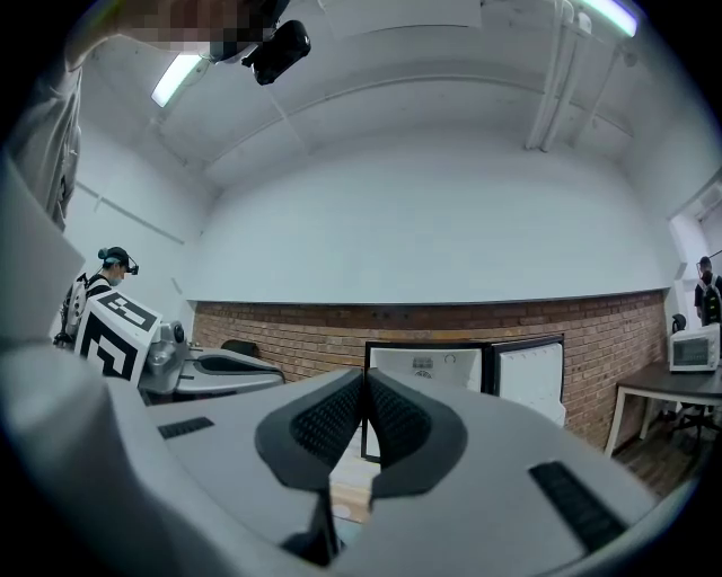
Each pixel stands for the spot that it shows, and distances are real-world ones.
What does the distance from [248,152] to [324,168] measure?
3.931 feet

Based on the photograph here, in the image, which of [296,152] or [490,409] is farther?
[296,152]

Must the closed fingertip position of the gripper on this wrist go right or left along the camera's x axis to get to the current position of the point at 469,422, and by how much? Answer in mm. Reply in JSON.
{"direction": "right", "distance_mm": 43}

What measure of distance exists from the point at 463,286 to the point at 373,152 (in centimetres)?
132.5

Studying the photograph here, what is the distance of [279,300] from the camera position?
113.2cm

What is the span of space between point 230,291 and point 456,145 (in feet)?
7.688

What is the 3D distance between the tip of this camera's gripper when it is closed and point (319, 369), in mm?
1113

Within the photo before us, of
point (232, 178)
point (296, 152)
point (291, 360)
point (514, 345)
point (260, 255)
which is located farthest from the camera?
point (232, 178)

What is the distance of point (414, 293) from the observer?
0.878 meters

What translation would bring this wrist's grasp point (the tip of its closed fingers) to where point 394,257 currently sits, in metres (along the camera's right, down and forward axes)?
(0.192, -0.216, 0.860)

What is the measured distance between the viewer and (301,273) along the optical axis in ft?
3.711

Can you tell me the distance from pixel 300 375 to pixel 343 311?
1.847 feet

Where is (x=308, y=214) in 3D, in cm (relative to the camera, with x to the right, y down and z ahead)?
(-42.8, -56.8, 127.0)

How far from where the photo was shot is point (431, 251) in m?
0.913

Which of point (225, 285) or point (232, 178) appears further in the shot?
point (232, 178)

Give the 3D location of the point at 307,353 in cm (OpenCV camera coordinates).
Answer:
(-38.2, 47.3, 111.5)

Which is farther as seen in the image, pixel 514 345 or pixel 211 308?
pixel 211 308

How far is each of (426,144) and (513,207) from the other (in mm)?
873

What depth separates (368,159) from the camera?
1263 millimetres

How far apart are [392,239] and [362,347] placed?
27.01 inches

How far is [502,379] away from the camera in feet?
1.279

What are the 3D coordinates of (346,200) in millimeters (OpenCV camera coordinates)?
(-114, -641, 1193)

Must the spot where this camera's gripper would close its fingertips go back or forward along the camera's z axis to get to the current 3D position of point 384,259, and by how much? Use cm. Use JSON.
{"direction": "forward", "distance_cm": 87.5}

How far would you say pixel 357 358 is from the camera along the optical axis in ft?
3.308

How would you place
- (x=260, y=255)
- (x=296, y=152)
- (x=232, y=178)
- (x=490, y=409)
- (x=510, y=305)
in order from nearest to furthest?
(x=490, y=409)
(x=510, y=305)
(x=260, y=255)
(x=296, y=152)
(x=232, y=178)

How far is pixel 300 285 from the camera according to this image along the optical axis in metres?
1.107

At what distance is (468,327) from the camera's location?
865 mm
